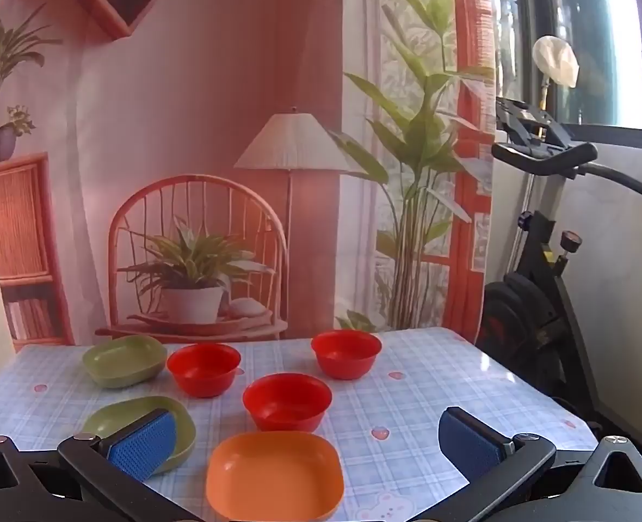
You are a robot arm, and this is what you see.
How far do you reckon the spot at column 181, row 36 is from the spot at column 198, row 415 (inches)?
Straight line: 28.9 in.

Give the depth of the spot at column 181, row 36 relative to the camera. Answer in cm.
About 73.0 cm.

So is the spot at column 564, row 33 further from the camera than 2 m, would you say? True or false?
False

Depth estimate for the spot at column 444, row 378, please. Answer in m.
Roughly 0.636 m from the viewpoint.

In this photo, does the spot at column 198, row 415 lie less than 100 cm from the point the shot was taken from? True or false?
True

